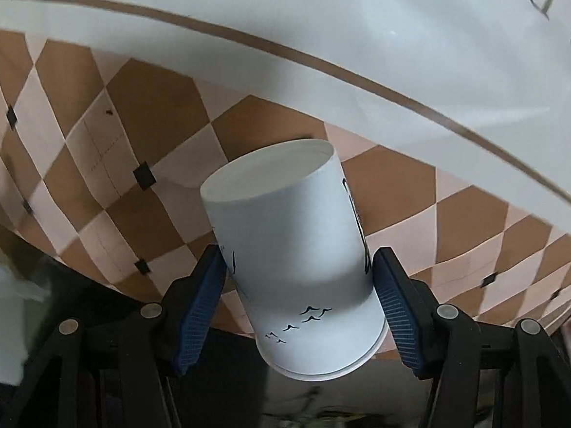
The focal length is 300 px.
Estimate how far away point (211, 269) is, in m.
0.097
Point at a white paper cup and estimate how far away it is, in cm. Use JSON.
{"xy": [280, 209], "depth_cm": 8.8}
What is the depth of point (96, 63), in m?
0.119
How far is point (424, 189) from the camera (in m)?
0.146
